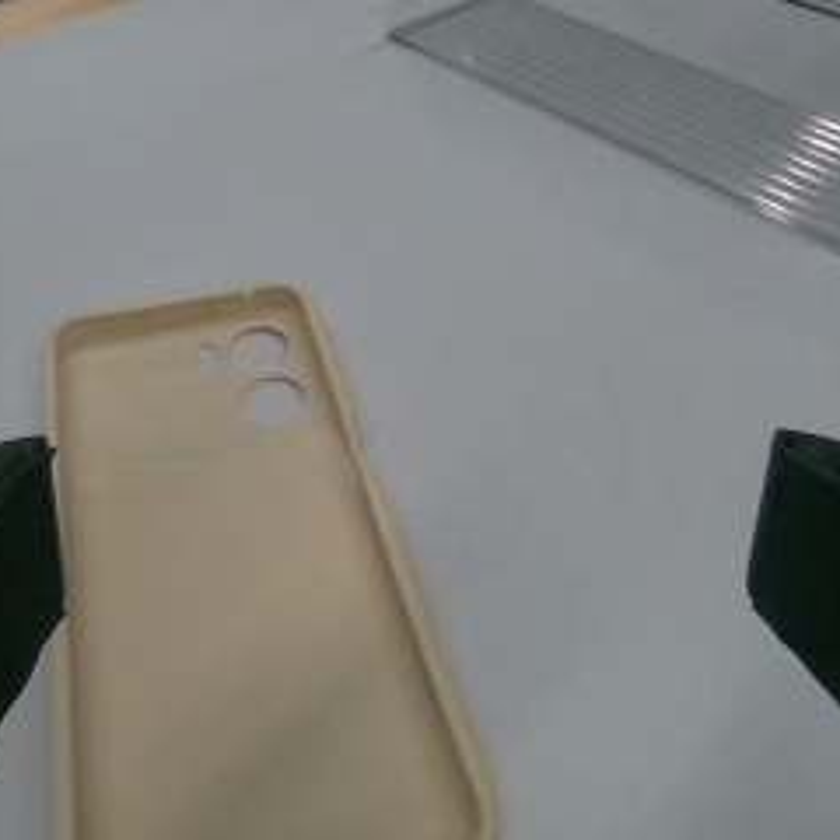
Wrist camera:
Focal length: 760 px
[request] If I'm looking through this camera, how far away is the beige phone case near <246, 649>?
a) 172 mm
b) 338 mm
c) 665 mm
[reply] a
